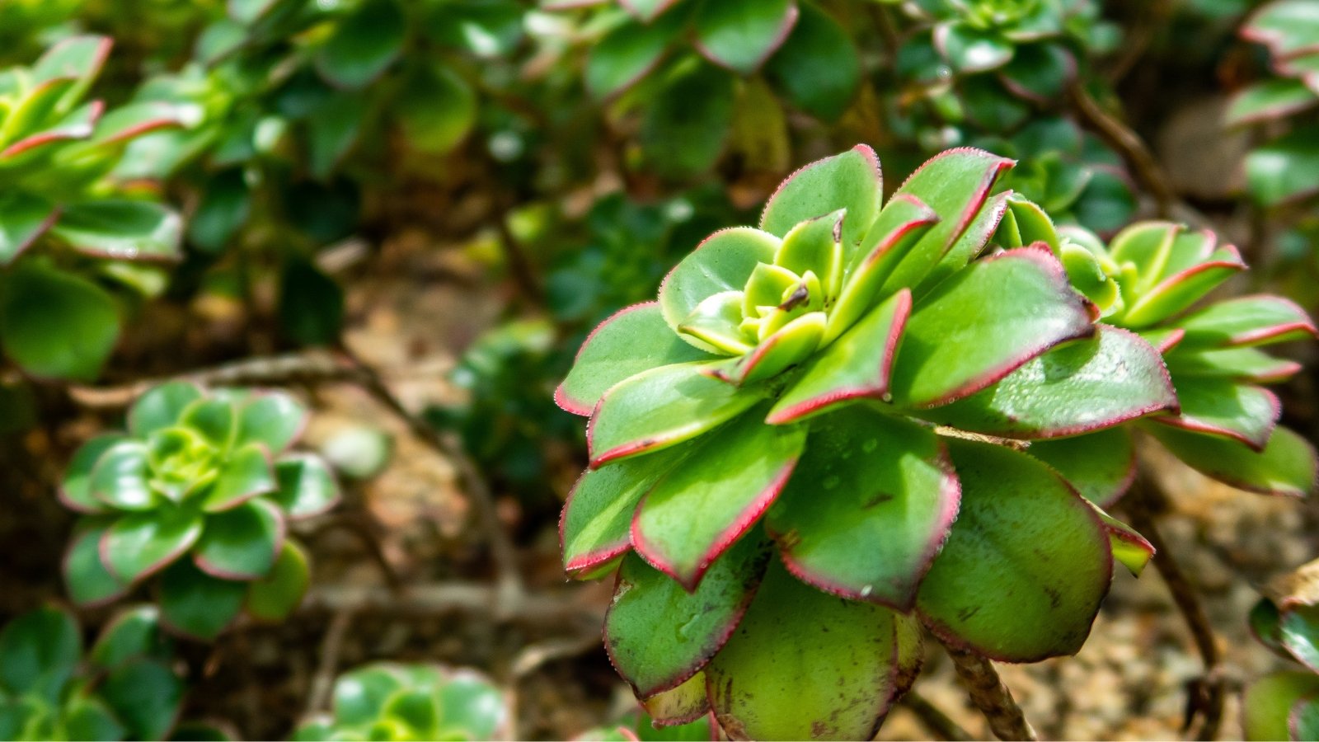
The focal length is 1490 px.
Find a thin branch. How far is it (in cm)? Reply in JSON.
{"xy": [1186, 608], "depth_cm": 39.3}
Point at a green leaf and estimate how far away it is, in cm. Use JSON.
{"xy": [1068, 391], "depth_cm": 29.9}
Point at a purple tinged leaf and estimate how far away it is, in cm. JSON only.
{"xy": [1017, 561], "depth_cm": 30.1}
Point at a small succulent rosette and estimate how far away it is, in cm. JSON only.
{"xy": [842, 453], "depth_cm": 31.1}
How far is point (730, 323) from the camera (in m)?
0.324
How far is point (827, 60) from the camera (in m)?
0.469
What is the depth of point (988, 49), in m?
0.438
